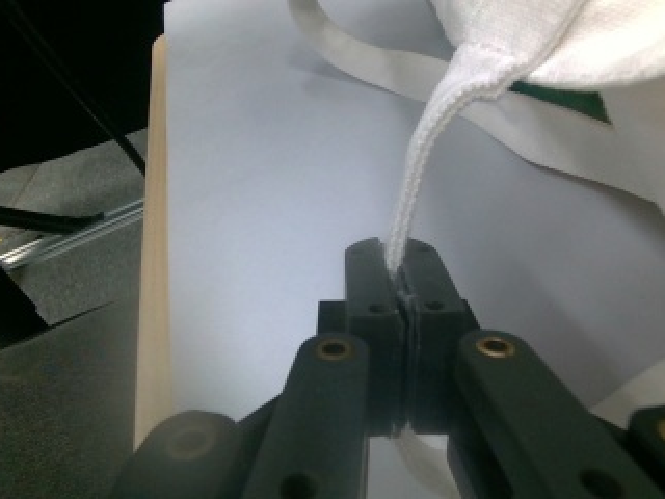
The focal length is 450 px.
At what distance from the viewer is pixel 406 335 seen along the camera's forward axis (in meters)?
0.082

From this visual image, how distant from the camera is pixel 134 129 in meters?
1.356

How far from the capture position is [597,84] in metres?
0.073

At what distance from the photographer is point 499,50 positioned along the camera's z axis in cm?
8.1

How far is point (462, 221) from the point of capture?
0.176m

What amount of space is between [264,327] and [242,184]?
3.39 inches

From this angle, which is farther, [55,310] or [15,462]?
[55,310]

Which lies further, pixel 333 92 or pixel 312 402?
pixel 333 92

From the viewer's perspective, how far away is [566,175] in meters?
0.176

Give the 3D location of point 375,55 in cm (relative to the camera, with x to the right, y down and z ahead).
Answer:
(2.3, -10.6, 24.5)

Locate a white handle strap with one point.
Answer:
(431, 140)

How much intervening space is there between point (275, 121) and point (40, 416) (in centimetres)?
23.2

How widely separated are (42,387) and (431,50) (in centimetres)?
31.8

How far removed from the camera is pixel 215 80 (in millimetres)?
303

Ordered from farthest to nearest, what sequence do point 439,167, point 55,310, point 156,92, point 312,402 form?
point 55,310, point 156,92, point 439,167, point 312,402

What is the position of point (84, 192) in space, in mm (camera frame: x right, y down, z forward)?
(-797, -184, 1470)

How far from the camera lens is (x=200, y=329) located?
0.590 ft

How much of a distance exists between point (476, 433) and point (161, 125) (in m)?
0.288
